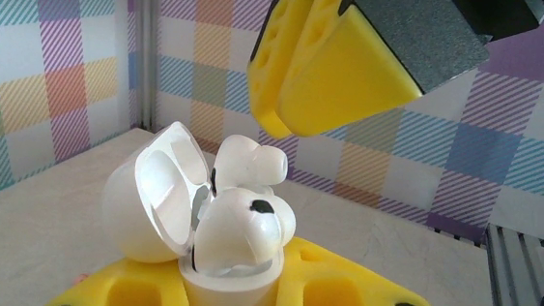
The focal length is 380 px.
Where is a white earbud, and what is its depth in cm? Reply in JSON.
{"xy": [240, 229], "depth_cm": 6.8}
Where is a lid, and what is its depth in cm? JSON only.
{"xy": [154, 227], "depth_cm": 6.5}
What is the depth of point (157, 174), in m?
0.081
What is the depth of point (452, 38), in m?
0.113
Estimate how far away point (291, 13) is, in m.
0.147
